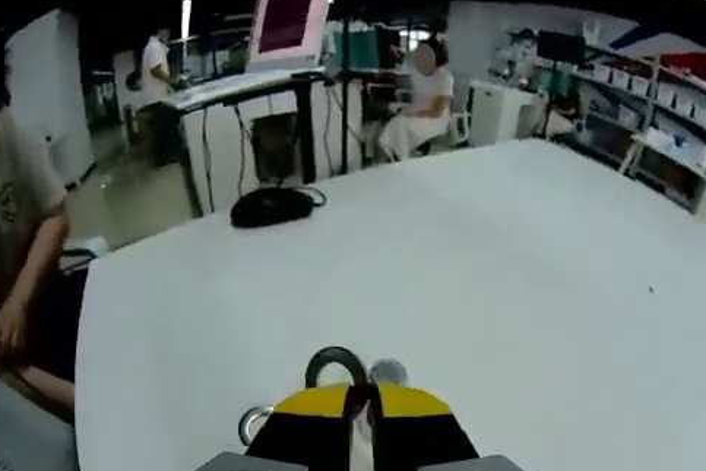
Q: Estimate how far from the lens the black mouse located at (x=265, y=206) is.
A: Maybe 39.3 centimetres.
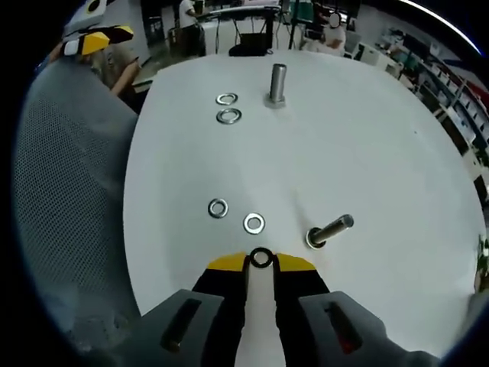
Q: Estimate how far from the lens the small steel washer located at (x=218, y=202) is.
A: Maybe 15.2 centimetres.
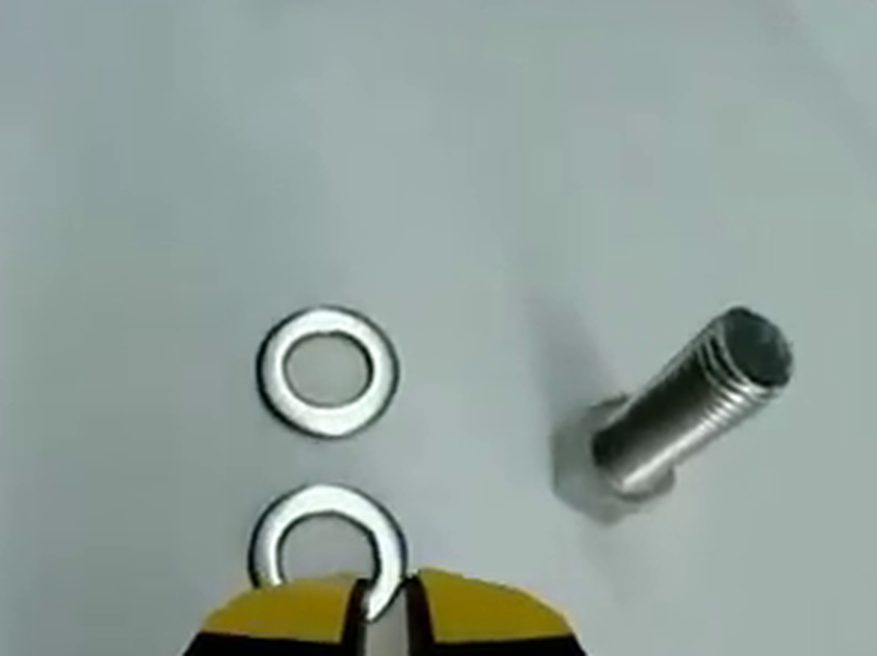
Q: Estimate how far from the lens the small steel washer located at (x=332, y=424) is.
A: Maybe 15.5 centimetres.
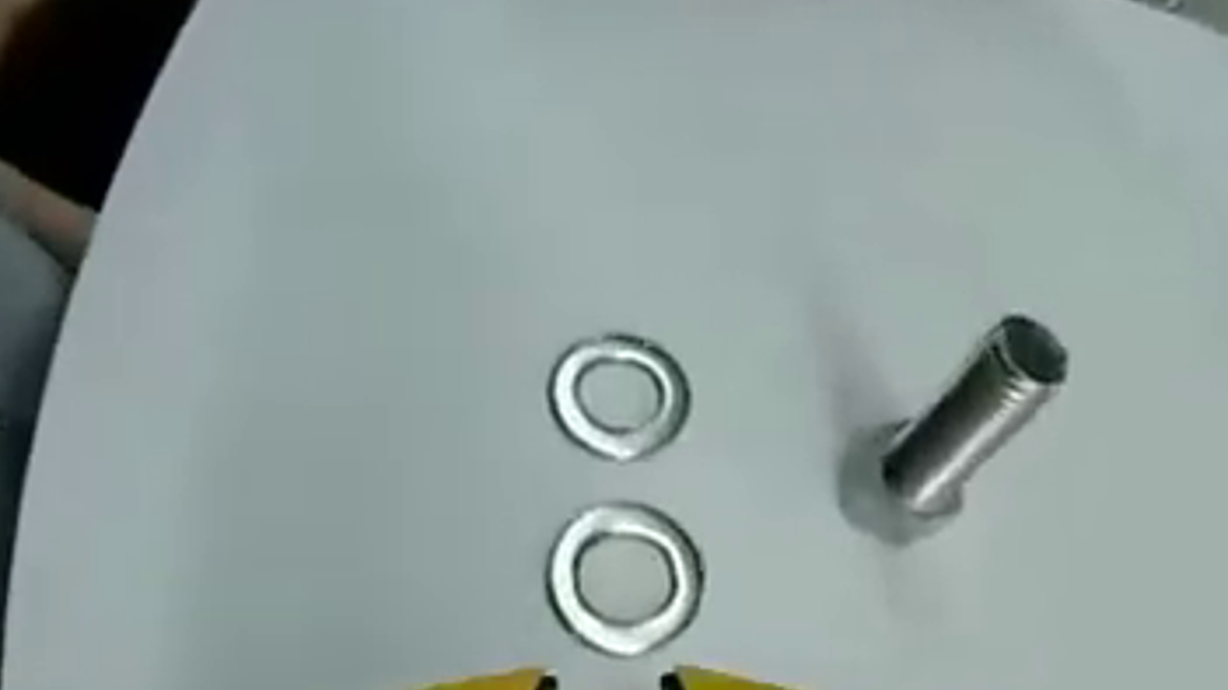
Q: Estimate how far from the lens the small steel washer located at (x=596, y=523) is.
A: Maybe 17.2 centimetres.
